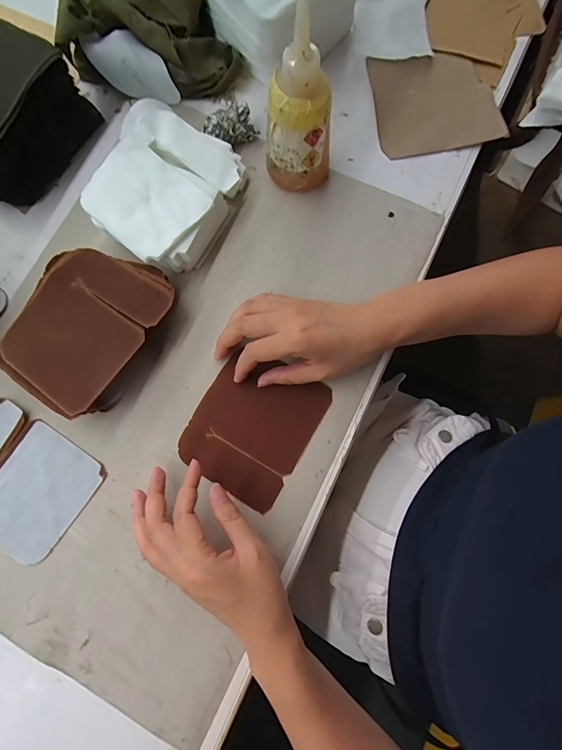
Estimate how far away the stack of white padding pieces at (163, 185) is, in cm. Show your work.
Endpoints: (213, 136), (139, 259)
Actual size ≈ 14.7 cm
Size in pixels = √((213 - 139)² + (259 - 136)²) = 144 px
Focal length ≈ 360 px
Distance = focal length × actual size / size in pixels = 360 × 14.7 / 144 = 36.8 cm
